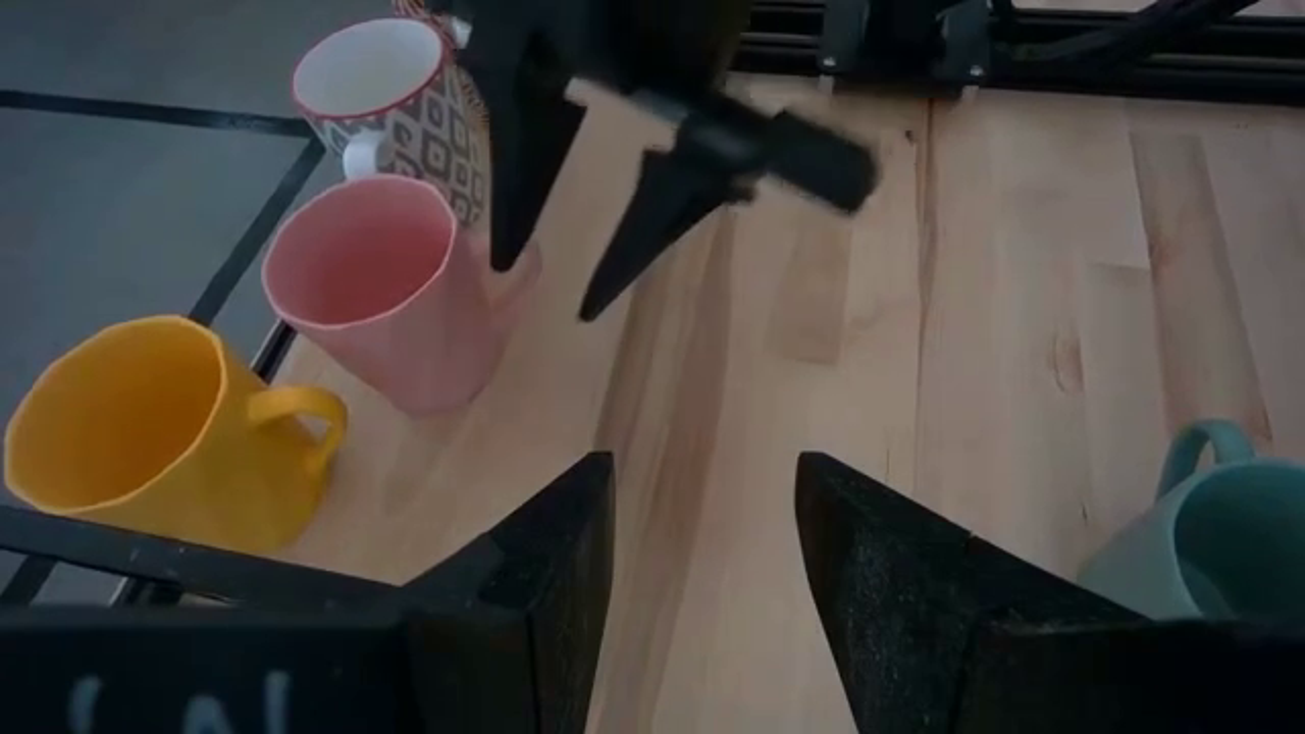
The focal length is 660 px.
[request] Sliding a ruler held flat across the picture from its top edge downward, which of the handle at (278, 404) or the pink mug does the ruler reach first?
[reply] The pink mug.
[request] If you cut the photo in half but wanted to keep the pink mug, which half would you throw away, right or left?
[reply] Right.
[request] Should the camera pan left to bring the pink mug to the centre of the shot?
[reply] Yes.
